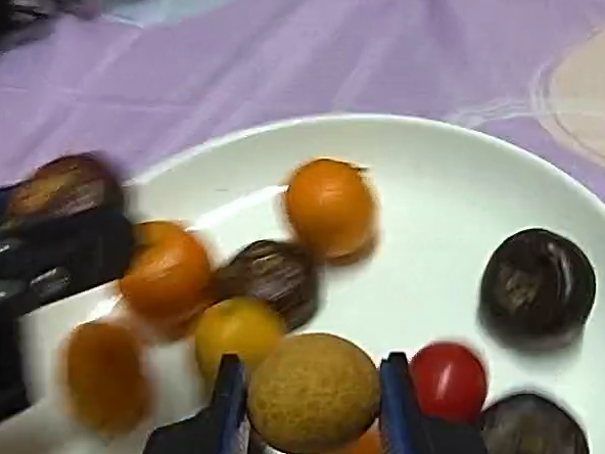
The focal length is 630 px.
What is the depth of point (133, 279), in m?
0.238
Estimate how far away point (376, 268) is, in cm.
26.0
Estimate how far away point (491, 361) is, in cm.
22.0
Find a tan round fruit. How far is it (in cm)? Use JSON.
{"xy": [312, 398], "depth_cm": 10.8}
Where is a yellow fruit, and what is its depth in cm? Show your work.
Position in the image: (249, 329)
Edge pixels: (195, 348), (283, 322)
Size in pixels = √((283 - 195)² + (348 - 322)²) = 92 px
True size ≈ 3.2 cm
Depth = focal length × true size / size in pixels = 630 × 3.2 / 92 = 21.9 cm
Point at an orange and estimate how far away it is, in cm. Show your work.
Position in the image: (328, 199)
Edge pixels: (310, 162), (352, 256)
Size in pixels = √((352 - 310)² + (256 - 162)²) = 103 px
True size ≈ 4.1 cm
Depth = focal length × true size / size in pixels = 630 × 4.1 / 103 = 25.1 cm
